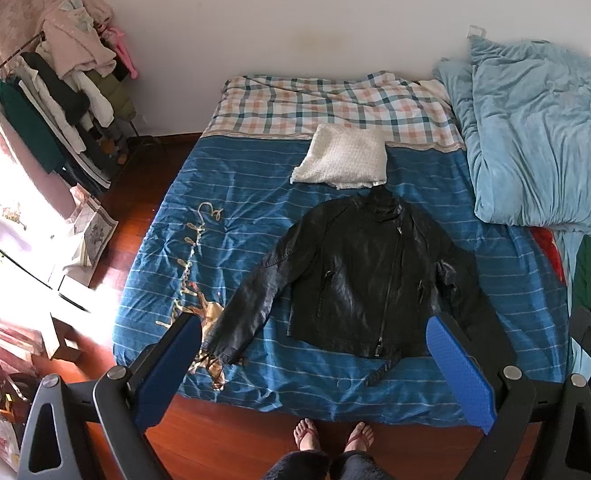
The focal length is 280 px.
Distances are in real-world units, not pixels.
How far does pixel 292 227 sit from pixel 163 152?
1.509m

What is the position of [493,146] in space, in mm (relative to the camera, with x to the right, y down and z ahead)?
(972, -462, 1043)

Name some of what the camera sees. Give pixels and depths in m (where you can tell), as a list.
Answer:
- clothes rack (60, 108)
- black leather jacket (369, 273): 0.941 m
- blue striped bed cover (239, 224): 1.050 m

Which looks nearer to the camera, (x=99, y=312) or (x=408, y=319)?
(x=408, y=319)

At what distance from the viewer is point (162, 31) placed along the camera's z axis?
1.260m

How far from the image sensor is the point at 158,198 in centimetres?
165.2

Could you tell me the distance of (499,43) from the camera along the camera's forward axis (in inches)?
41.33

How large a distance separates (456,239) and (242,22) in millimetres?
1689

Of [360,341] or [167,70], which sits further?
[167,70]

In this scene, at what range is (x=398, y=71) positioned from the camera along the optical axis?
1470 millimetres

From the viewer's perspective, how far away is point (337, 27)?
125.8 centimetres

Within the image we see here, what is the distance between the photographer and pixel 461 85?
1.222 m

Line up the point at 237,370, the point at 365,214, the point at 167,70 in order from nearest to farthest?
the point at 237,370 → the point at 365,214 → the point at 167,70

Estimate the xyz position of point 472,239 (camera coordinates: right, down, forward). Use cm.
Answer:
(77.9, -0.1, 103.1)

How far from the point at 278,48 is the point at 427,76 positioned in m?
1.004

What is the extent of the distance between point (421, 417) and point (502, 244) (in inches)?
33.12

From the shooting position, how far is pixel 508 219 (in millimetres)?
981

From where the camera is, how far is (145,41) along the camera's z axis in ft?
4.272
